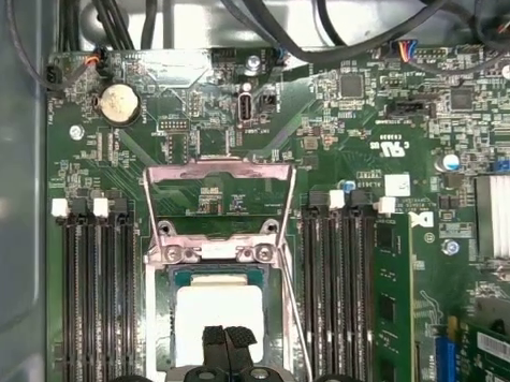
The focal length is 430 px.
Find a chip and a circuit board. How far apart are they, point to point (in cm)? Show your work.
Chip: pixel (350, 82), depth: about 22.5 cm
Circuit board: pixel (384, 143), depth: about 22.3 cm
Gap in the image plane: about 3.7 cm
Depth gap = 22.5 - 22.3 = 0.2 cm
Total distance = sqrt(gap in the image plane^2 + depth gap^2) = sqrt(3.7^2 + 0.2^2) = 3.7 cm
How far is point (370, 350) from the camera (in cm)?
21.3
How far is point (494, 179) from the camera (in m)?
0.215
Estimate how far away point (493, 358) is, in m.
0.180
